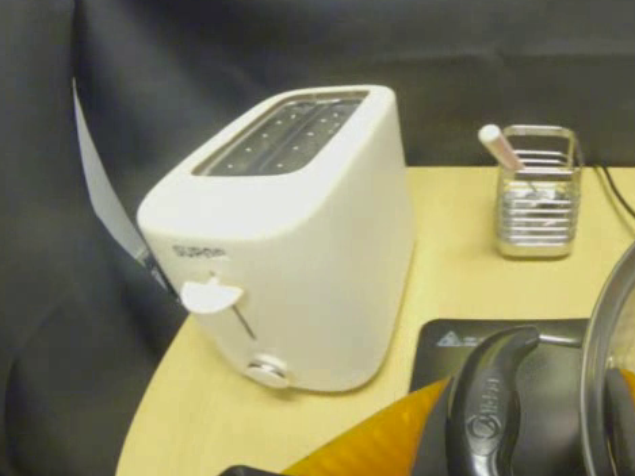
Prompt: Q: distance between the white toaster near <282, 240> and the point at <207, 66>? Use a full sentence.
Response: Measured in 3D, the distance from the white toaster near <282, 240> to the point at <207, 66> is 46cm.

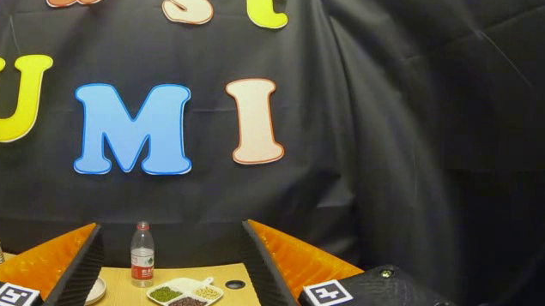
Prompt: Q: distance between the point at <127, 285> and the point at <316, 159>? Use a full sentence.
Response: Measured in 3D, the distance from the point at <127, 285> to the point at <316, 159> is 70cm.

